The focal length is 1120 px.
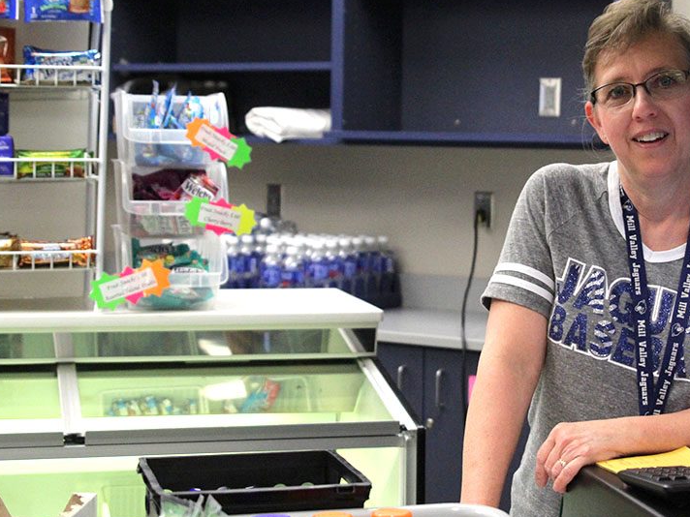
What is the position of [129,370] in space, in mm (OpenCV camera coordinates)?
(-429, 223, 2251)

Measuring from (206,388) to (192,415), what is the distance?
0.26ft

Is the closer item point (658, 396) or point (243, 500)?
point (243, 500)

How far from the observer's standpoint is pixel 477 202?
13.9ft

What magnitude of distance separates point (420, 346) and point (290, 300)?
135 centimetres

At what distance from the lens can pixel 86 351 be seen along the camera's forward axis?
7.26 ft

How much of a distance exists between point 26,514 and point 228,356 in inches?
18.8

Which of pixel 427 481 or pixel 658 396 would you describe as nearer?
pixel 658 396

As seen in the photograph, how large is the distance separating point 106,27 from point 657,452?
4.96 feet

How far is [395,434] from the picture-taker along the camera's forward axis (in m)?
2.02

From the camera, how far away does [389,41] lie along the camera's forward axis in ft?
13.9

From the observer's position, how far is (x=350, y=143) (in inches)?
159

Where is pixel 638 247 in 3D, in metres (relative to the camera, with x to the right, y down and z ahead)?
(0.47, -0.02, 1.80)

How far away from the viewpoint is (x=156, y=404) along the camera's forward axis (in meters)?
2.19

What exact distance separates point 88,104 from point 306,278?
1.63 m

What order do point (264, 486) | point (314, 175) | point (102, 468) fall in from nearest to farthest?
point (264, 486) → point (102, 468) → point (314, 175)

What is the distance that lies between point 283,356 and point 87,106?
2.37 feet

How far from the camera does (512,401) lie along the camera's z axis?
1.81 meters

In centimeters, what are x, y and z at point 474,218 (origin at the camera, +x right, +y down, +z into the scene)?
(49, -15, 424)

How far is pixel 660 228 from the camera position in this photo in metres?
1.80

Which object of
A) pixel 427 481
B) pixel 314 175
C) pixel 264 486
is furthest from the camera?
pixel 314 175

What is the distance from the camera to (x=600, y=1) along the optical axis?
3.91 m

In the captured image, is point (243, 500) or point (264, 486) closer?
point (243, 500)
